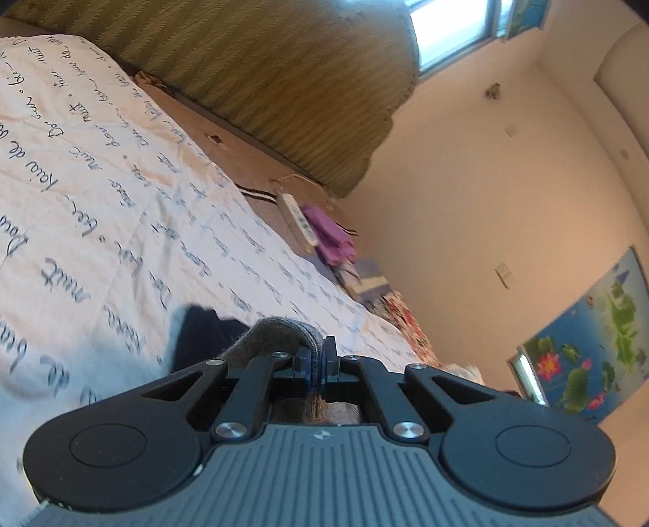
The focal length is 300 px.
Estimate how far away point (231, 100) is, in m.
0.784
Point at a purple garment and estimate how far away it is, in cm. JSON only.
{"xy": [331, 235], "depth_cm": 93.3}
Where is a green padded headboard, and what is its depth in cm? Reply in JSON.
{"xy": [264, 73], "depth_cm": 74.7}
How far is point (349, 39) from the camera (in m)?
0.769
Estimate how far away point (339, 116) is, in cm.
117.4
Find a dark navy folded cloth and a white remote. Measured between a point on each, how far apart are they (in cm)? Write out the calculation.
Dark navy folded cloth: pixel (202, 336), depth: about 26.3 cm
White remote: pixel (298, 221), depth: about 82.4 cm
Difference across the image: about 20.8 cm
Depth difference = 82.4 - 26.3 = 56.1 cm
Total distance = sqrt(difference across the image^2 + depth difference^2) = sqrt(20.8^2 + 56.1^2) = 59.8 cm
